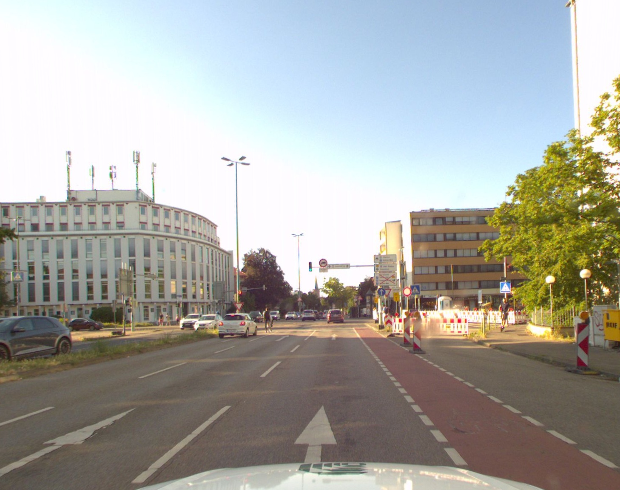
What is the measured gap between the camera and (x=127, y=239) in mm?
73321

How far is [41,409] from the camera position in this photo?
22.0 feet

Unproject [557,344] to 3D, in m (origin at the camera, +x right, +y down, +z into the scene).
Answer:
(9.11, 3.60, 14.41)

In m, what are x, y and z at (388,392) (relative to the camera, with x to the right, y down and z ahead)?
(1.45, 2.69, 7.27)

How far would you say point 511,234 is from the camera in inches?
983

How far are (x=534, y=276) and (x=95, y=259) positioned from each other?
7066 centimetres

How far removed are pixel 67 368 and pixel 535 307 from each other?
66.7 ft

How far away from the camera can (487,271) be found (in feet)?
234

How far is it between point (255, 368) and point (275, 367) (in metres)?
0.63

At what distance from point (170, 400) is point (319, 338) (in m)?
16.0

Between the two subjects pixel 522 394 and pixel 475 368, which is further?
pixel 475 368

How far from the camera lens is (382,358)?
1260 centimetres

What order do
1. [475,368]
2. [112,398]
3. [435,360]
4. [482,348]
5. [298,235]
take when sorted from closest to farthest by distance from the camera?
[112,398] < [475,368] < [435,360] < [482,348] < [298,235]

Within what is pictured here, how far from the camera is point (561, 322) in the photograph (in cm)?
1833

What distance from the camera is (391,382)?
8.39 m

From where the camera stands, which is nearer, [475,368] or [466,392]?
[466,392]

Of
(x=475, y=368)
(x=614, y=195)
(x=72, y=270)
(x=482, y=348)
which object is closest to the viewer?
(x=475, y=368)

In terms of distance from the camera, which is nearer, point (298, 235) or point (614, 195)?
point (614, 195)

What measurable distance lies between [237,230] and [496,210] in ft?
67.4

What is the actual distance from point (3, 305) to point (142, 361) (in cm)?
6925

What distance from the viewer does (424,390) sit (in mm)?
7397

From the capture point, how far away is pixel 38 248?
72.6 m

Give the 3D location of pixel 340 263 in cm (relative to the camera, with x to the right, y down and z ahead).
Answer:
(271, 169, 3555)
